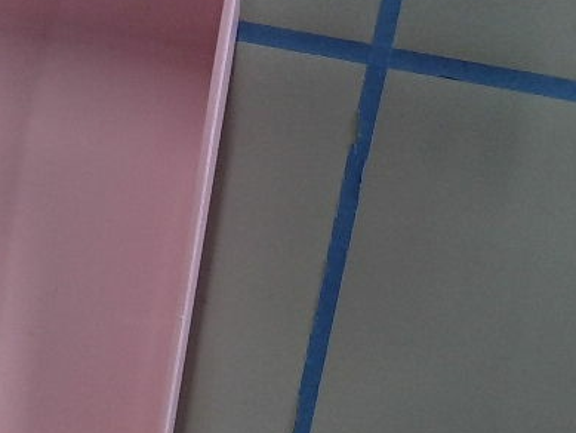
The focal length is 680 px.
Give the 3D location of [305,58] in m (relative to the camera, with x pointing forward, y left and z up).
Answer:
(0.354, -0.009, 0.079)

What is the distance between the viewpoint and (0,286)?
0.349 m

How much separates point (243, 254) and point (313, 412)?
0.090 metres

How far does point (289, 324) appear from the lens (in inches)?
13.94

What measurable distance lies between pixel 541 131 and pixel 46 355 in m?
0.277

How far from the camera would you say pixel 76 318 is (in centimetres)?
35.0

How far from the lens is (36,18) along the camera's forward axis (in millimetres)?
349

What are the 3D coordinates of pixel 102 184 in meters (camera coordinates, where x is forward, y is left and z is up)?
(0.350, 0.096, 0.017)

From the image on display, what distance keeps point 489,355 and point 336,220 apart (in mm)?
104

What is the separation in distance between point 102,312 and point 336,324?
12.2cm

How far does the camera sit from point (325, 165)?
0.354m

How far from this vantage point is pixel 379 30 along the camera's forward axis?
0.354 meters

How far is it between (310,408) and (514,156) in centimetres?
16.4

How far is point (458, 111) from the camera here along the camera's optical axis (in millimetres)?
355

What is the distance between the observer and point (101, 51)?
0.350 m

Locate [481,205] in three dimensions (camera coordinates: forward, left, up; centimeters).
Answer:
(35.5, -9.7, 0.5)

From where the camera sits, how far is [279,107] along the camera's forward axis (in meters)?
0.353

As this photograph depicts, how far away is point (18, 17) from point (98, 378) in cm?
19.2
